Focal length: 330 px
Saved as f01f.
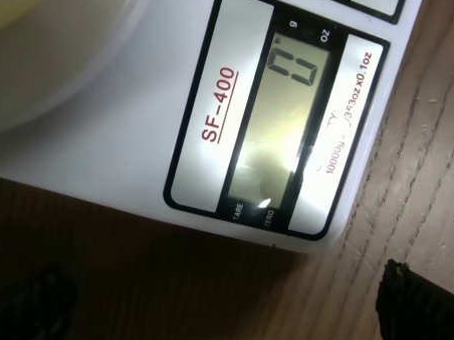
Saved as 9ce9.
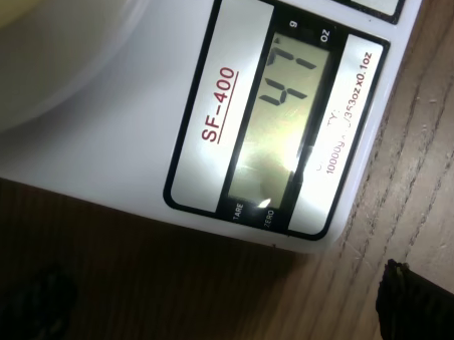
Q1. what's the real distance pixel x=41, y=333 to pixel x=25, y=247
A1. Somewhere around 52 mm.

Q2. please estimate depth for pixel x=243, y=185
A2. Approximately 103 mm.

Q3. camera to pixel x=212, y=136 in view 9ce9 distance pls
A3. I'd say 99 mm.

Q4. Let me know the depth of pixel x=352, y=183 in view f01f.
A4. About 108 mm from the camera.

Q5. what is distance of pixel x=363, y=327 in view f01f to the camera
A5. Around 132 mm.

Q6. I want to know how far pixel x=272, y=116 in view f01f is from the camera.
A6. It's 101 mm away.

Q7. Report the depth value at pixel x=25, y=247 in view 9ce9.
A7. Its depth is about 125 mm.

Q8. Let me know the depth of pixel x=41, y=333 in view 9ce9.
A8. Looks like 84 mm.

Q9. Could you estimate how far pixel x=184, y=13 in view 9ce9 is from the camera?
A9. Its depth is about 93 mm.

